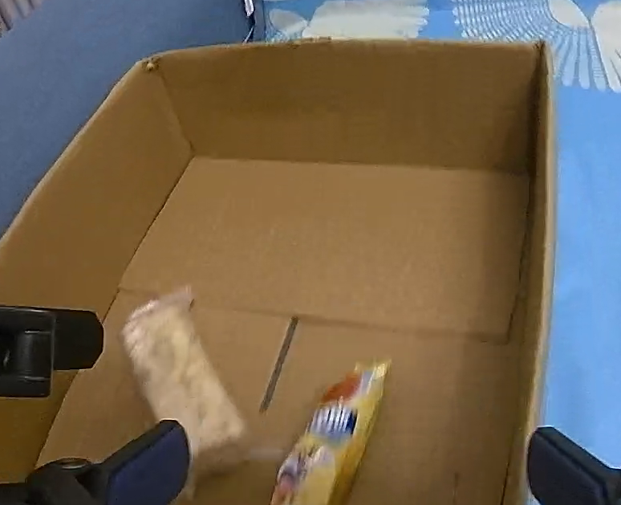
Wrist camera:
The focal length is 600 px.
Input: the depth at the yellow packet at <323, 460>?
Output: ~26.6 centimeters
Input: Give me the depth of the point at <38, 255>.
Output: ~33.8 centimeters
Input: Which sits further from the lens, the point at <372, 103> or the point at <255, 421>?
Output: The point at <372, 103>
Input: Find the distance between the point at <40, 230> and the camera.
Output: ~33.9 centimeters
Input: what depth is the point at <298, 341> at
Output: ~34.6 centimeters
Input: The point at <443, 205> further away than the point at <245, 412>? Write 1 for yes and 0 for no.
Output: 1
